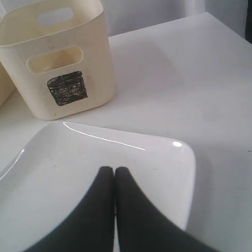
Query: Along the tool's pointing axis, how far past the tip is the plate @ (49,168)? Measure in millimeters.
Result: 220 mm.
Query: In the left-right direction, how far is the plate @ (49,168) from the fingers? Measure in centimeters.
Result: Left by 8.5 cm.
